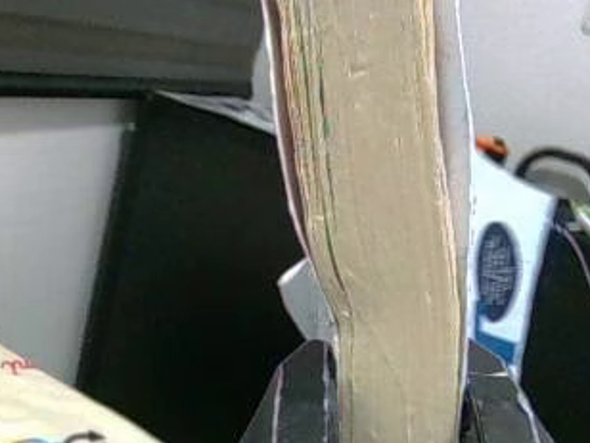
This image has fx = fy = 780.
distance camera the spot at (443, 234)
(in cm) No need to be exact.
9
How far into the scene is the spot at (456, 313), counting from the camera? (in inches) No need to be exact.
3
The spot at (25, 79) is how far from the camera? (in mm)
1121
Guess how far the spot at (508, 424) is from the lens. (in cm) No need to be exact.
8
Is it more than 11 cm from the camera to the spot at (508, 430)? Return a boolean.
False
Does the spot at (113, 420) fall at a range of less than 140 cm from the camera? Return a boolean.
True
